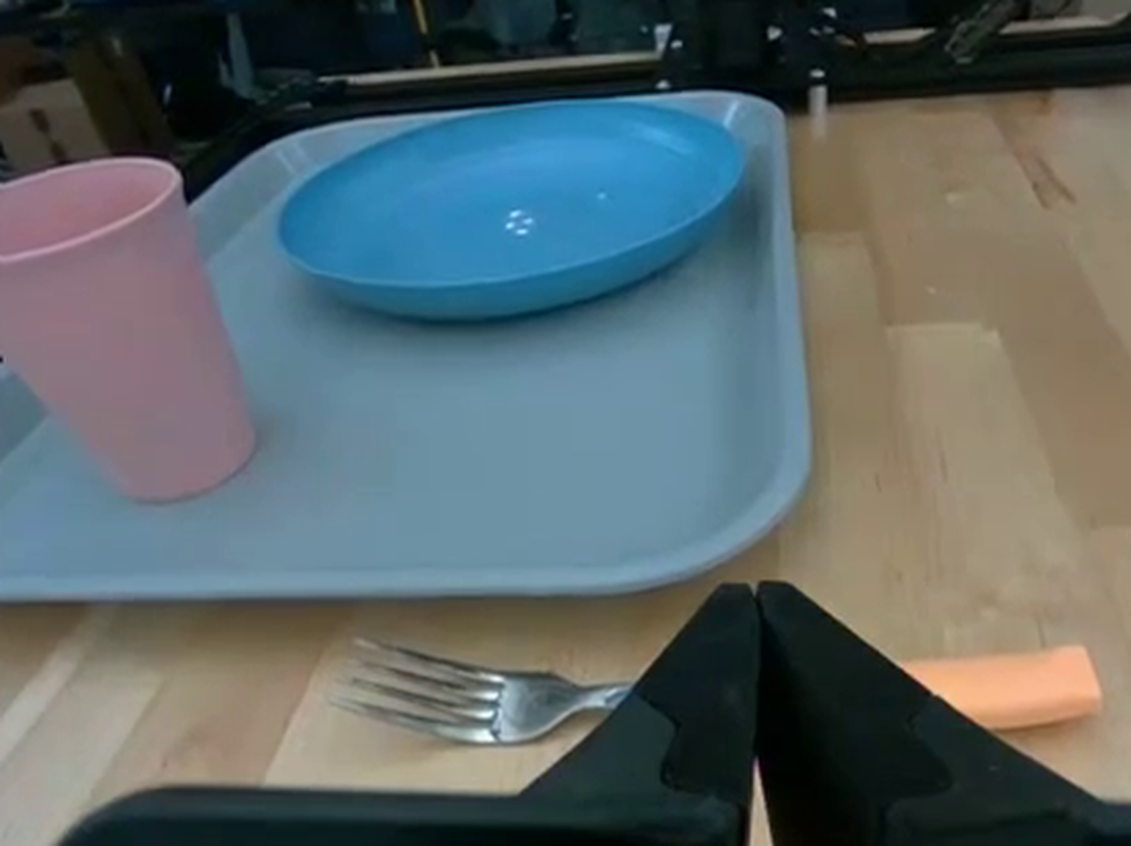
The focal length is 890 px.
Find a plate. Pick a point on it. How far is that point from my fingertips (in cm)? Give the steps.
Where the fingertips would meet: pixel (750, 625), depth ~ 11.0 cm
Plate: pixel (516, 209), depth ~ 50.4 cm
Forward = object depth - fingertip depth = 50.4 - 11.0 = 39.4 cm
Right of the fingertips ~ -9.7 cm
Down from the fingertips ~ -16.7 cm
Total distance = sqrt(forward**2 + right**2 + down**2) = sqrt(39.4**2 + (-9.7)**2 + (-16.7)**2) = 43.9 cm
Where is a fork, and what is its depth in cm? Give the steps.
Location: (445, 696)
Opposite edges: (473, 743), (485, 670)
Apparent size = sqrt((485 - 473)**2 + (743 - 670)**2) = 74 px
True size ~ 2.1 cm
Distance = focal length * true size / apparent size = 890 * 2.1 / 74 = 25.3 cm
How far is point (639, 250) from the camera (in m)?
0.388
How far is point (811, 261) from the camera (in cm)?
43.1
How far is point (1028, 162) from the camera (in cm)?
48.7
